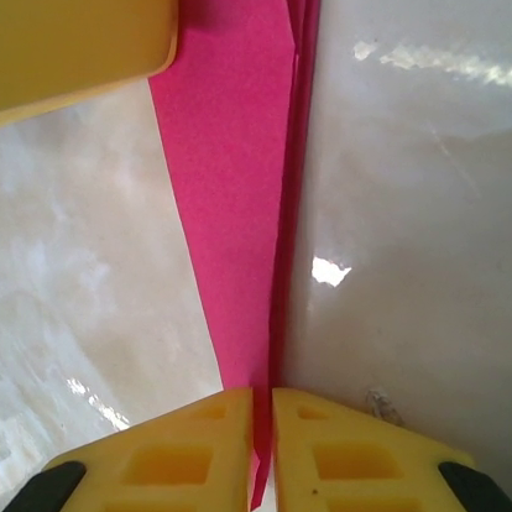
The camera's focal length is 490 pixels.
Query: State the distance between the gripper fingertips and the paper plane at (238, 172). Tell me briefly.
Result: Close to 0.046 m.
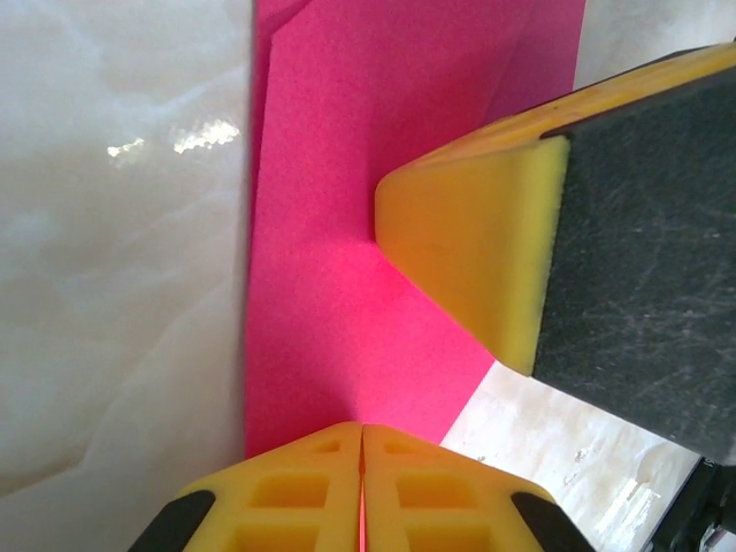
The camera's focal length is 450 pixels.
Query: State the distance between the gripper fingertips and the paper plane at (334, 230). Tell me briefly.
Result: Close to 0.045 m.
